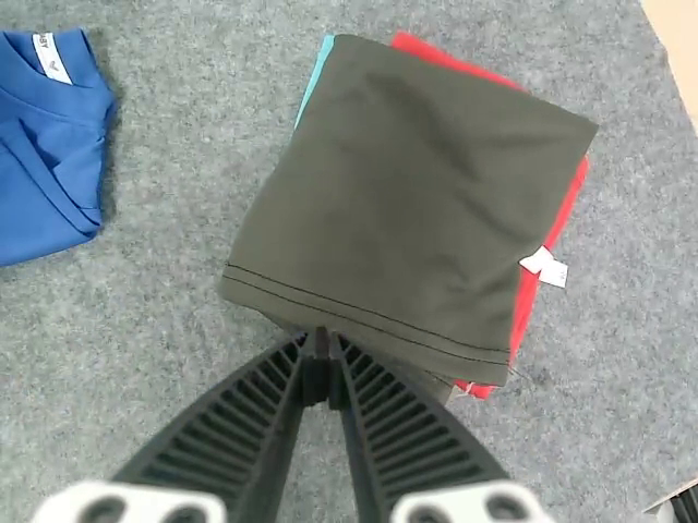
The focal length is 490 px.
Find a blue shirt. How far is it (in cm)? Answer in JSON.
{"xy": [55, 122], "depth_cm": 28.7}
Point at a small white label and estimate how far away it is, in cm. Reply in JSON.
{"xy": [45, 44], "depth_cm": 28.8}
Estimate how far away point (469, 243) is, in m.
0.263
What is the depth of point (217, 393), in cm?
10.1
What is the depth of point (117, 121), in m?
0.304
